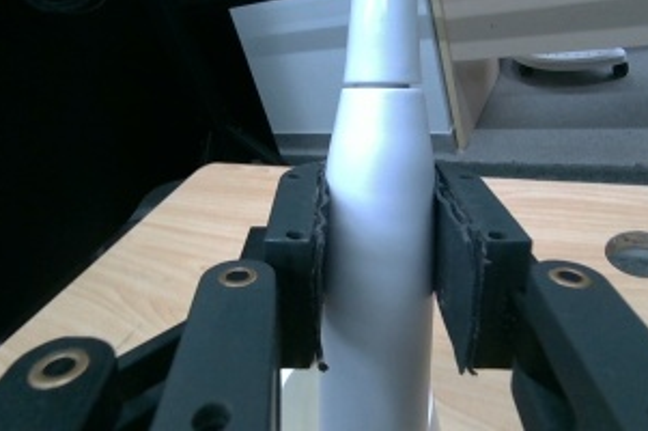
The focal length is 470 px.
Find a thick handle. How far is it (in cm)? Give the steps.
Position in the image: (377, 238)
Edge pixels: (325, 171), (432, 174)
Size in the image = √((432 − 325)² + (174 − 171)²) = 107 px
Physical size ≈ 2.1 cm
Distance from the camera = focal length × physical size ÷ size in the image = 470 × 2.1 ÷ 107 = 9.2 cm
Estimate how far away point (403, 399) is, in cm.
9.5
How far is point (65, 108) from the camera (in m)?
1.274
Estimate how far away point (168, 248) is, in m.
0.536
